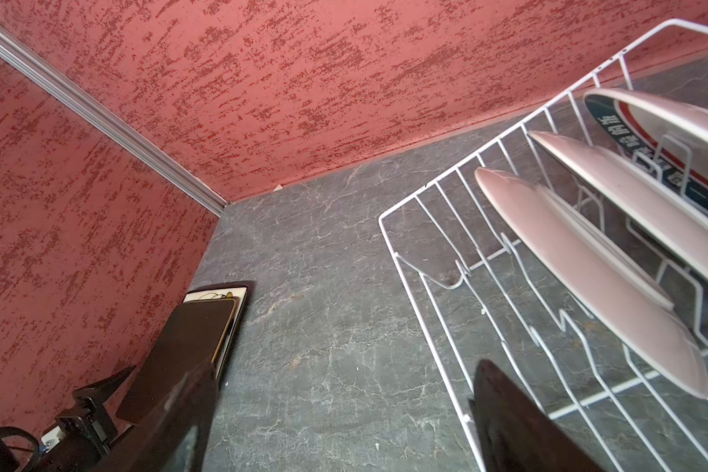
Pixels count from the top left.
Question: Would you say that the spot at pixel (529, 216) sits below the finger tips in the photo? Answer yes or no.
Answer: no

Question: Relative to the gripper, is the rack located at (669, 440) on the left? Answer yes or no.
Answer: no

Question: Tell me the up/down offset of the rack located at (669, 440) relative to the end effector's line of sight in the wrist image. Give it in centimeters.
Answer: down by 16.8 cm

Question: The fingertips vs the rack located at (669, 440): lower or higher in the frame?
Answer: higher

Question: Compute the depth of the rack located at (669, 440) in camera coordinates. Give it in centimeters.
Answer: 23.6 cm

